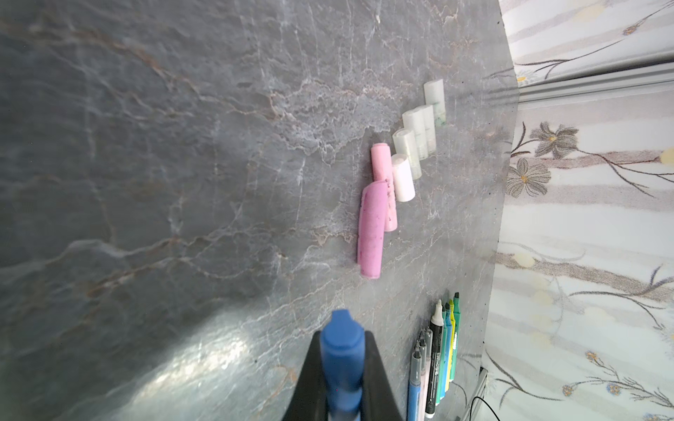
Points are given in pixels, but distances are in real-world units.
- straight-line distance the point at column 459, row 38 to the point at column 441, row 206: 0.169 metres
- straight-line distance the point at column 381, row 72 to the point at column 311, row 76: 0.064 metres
- straight-line distance the point at column 148, row 91 to the point at column 504, row 309: 0.828 metres
- the point at column 504, row 309 depth estimate: 0.656 metres
- the point at column 441, row 206 z distance from camera: 0.268 metres
- the point at column 381, row 72 distance from lens: 0.158 metres
- the point at column 311, row 76 observed depth: 0.116 metres
- estimated depth of the point at column 289, row 333: 0.124 metres
